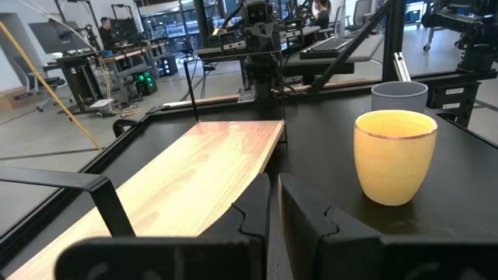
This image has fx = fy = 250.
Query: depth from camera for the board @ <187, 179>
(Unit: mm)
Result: 375 mm
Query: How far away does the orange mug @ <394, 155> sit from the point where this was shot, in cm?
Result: 27.8 cm
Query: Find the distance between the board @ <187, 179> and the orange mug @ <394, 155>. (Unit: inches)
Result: 10.9 in
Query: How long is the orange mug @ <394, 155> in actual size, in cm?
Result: 12.5 cm
